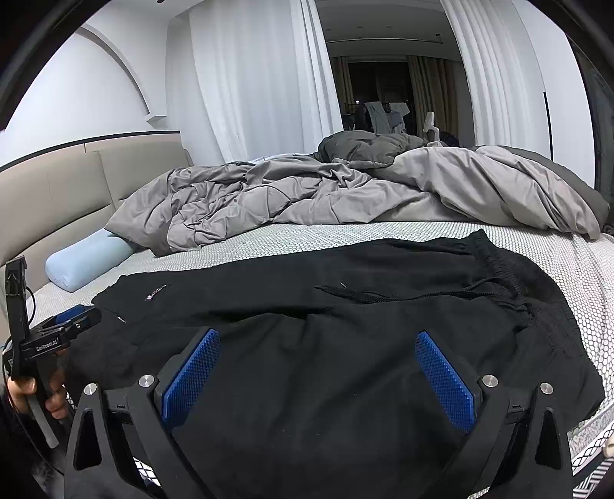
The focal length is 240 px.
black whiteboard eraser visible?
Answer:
nope
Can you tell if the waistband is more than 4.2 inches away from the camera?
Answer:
yep
